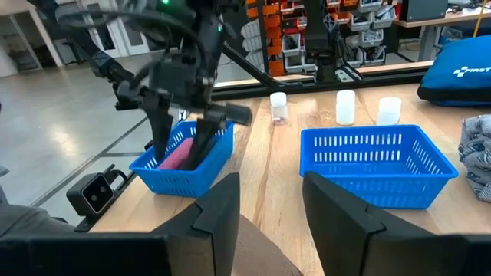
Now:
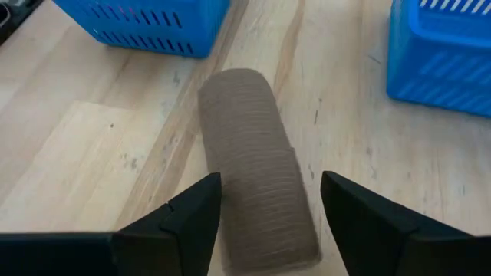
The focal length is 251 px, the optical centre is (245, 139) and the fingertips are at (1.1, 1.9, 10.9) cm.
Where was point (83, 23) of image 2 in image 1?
[148, 184]
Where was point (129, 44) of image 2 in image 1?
[166, 192]
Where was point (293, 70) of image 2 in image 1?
[265, 201]
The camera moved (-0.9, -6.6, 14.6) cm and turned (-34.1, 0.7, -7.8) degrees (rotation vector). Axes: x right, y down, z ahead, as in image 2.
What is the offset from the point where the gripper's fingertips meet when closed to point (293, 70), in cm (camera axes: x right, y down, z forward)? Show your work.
In image 1: (265, 201)
Lens distortion: small
With the camera's turn undone = (265, 201) rotated by (34.1, -0.7, 7.8) degrees = (264, 49)
Disparity in x = 264 - 293 = -29 px
Pixels from centre = 264 - 245 = 19 px
Depth = (focal length * move right - pixels from centre * move ahead) / disparity = (251 * (-0.9) - 19 * 14.6) / (-29) = (-225.9 - 277.4) / (-29) = -503.3 / (-29) = 17.4 cm
Right of the camera = (x - centre x) * depth / focal length = (293 - 245) * 17.4 / 251 = 3.3 cm
Down from the camera = (y - centre y) * depth / focal length = (70 - 139) * 17.4 / 251 = -4.8 cm
From the fingertips = (right, down, depth) - fingertips = (3.3, -4.8, 17.4) - (1.1, 1.9, 10.9) = (2.2, -6.7, 6.5) cm
Between the fingers? no
